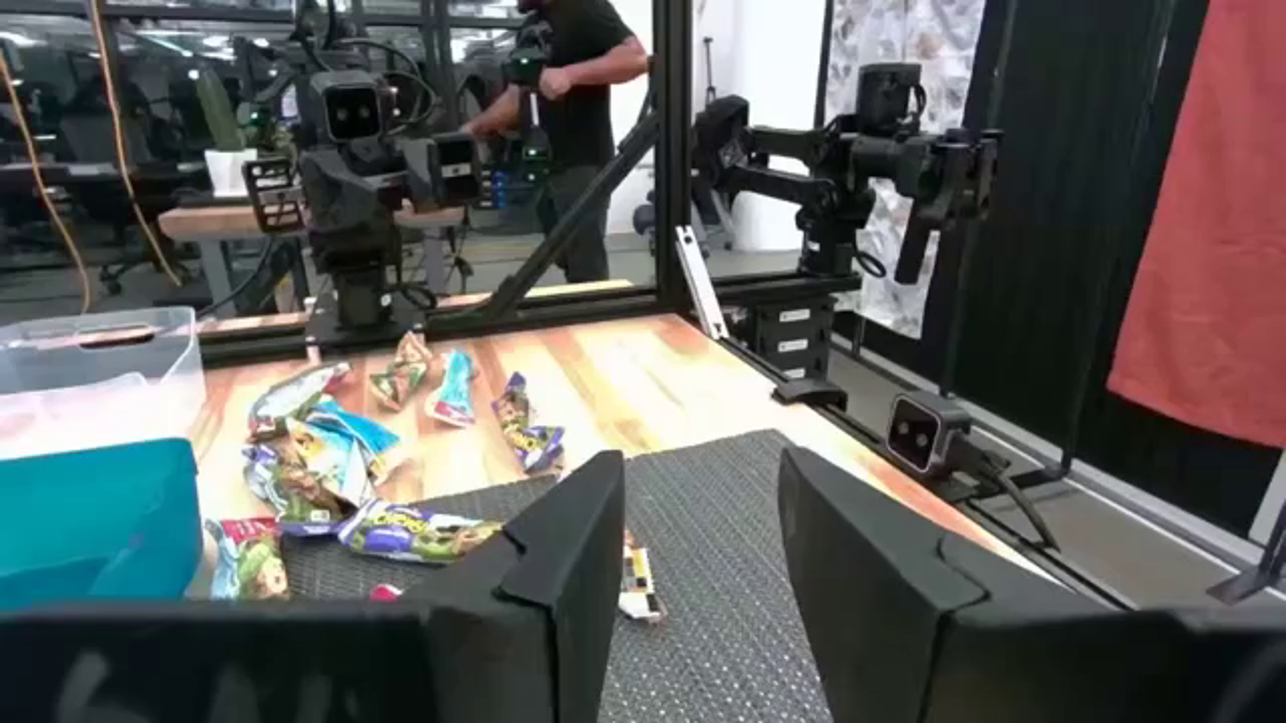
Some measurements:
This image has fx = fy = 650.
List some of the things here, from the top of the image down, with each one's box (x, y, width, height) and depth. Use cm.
red cloth: [1109, 0, 177, 448], 168.9 cm
clear plastic bin: [0, 307, 205, 153], 63.2 cm
teal plastic bin: [0, 309, 205, 302], 36.7 cm
red green snack wrapper: [368, 331, 64, 81], 63.0 cm
blue candy wrapper: [426, 349, 48, 79], 54.3 cm
red green snack wrapper: [247, 364, 105, 76], 54.7 cm
red green snack wrapper: [492, 374, 73, 100], 46.4 cm
gray textured mat: [283, 432, 547, 291], 31.4 cm
red green snack wrapper: [338, 500, 164, 64], 37.0 cm
red green snack wrapper: [205, 518, 84, 82], 33.2 cm

